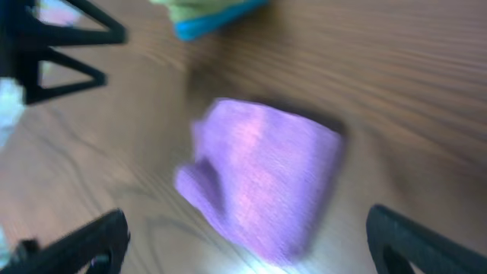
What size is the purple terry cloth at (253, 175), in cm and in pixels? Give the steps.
Physical size ≈ 12.8 cm
Endpoints: (231, 240), (277, 110)
Size in the image = √((277 − 231)² + (240 − 110)²) = 138 px
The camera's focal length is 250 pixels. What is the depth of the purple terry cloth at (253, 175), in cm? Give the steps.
Distance = focal length × physical size ÷ size in the image = 250 × 12.8 ÷ 138 = 23.2 cm
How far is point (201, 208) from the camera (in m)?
0.243
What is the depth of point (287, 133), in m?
0.220
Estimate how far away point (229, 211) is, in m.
0.234
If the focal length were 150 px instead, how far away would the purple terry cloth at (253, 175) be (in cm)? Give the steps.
Distance = focal length × physical size ÷ size in the image = 150 × 12.8 ÷ 138 = 13.9 cm
